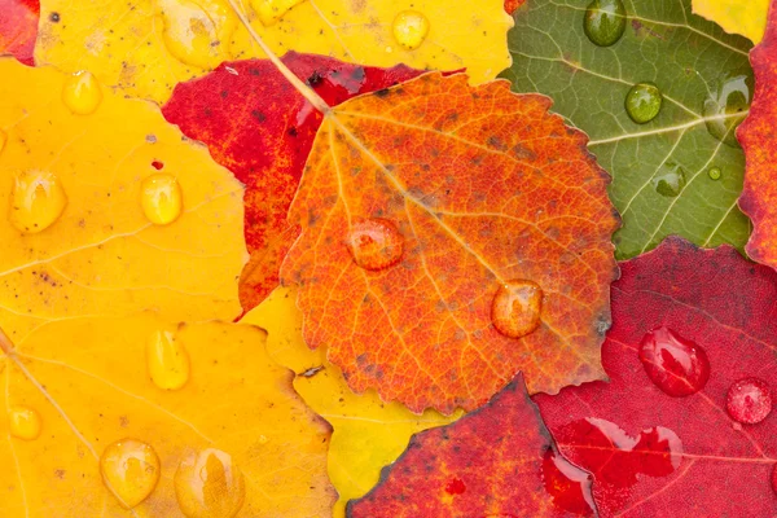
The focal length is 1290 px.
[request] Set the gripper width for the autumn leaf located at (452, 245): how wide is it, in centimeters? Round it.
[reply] Close to 5 centimeters.
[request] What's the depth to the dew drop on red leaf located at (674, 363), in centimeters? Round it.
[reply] Around 18 centimeters.
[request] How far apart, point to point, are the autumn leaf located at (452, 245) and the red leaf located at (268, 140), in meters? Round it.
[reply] approx 0.03 meters
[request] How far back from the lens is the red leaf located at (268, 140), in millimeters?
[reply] Roughly 178 millimeters from the viewpoint.
